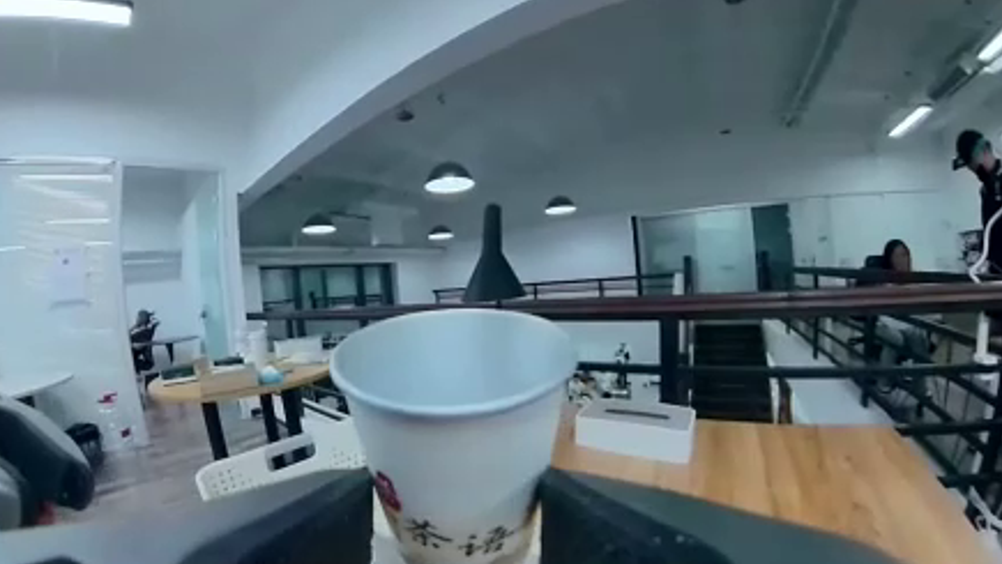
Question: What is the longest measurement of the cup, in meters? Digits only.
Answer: 0.070

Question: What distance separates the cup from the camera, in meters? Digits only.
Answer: 0.060

